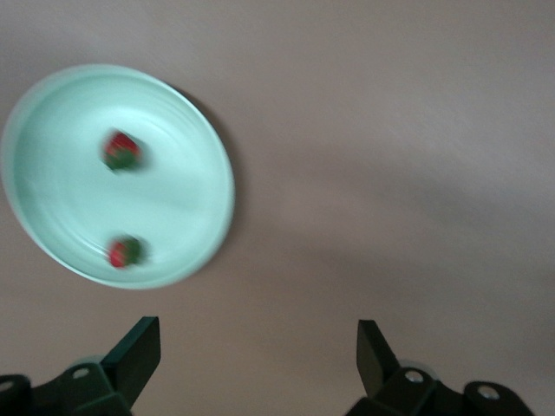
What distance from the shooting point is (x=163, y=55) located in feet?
0.95

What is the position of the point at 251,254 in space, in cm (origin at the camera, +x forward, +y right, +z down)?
(34.5, -2.9, 4.4)

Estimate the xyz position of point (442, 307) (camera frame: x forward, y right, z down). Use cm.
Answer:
(36.7, 17.9, 10.5)

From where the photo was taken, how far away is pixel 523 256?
350mm

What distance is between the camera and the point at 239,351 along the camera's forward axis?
380mm

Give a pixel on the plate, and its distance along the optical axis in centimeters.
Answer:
(202, 160), 30.6 centimeters

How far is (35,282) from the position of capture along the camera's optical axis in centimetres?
35.4

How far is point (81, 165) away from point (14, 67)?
97mm

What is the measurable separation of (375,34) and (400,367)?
272 millimetres

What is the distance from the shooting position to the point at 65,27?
0.928 ft

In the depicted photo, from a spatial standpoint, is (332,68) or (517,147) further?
(517,147)

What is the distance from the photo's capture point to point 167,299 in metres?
0.36

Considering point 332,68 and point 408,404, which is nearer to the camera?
point 408,404

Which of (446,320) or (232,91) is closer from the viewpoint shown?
(232,91)

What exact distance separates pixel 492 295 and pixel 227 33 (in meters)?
0.38

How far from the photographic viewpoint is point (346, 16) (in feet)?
0.93

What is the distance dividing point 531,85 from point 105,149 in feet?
1.25

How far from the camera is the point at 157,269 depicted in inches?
13.01
